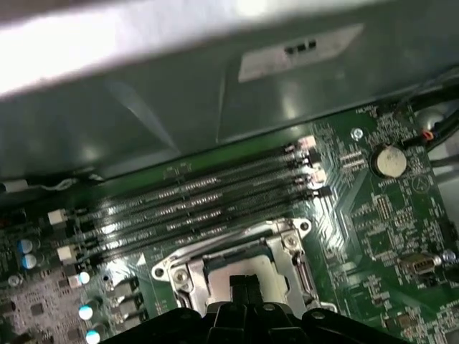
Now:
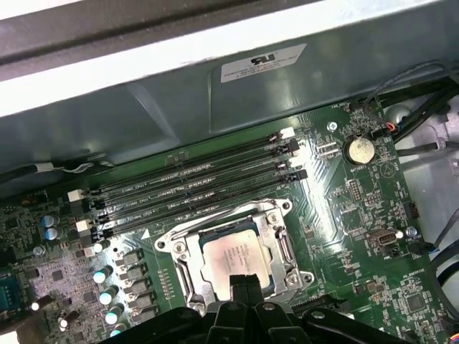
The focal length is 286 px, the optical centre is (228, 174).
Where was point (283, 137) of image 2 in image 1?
[302, 146]
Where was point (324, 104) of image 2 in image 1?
[347, 109]
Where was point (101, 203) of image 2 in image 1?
[89, 224]
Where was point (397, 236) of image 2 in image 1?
[435, 262]
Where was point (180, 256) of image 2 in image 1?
[181, 287]
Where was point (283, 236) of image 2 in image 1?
[302, 262]
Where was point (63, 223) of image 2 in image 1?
[45, 248]
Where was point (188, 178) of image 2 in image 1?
[191, 194]
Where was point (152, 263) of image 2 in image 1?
[148, 293]
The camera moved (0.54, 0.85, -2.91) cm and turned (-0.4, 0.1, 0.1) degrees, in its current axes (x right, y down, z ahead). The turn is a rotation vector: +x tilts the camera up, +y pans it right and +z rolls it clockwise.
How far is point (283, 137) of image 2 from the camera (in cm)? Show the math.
In image 1: (302, 146)
Lens distortion: small
With the camera's turn undone = (302, 146) rotated by (0.4, -0.1, -0.1) degrees = (301, 144)
Shift in x = 301 - 283 = 18 px
Pixels from centre = 301 - 228 = 73 px
Depth = (focal length · move right - pixels from centre · move ahead) / shift = (286 · 0.54 - 73 · (-2.91)) / 18 = (154.44 - (-212.43)) / 18 = 366.87 / 18 = 20.4 cm
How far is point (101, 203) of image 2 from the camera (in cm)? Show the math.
In image 1: (89, 224)
Lens distortion: small
With the camera's turn undone = (89, 224) rotated by (0.4, -0.1, -0.1) degrees = (89, 222)
Shift in y = 222 - 203 = 19 px
Pixels from centre = 222 - 174 = 48 px
Depth = (focal length · move down - pixels from centre · move ahead) / shift = (286 · 0.85 - 48 · (-2.91)) / 19 = (243.1 - (-139.68)) / 19 = 382.78 / 19 = 20.1 cm
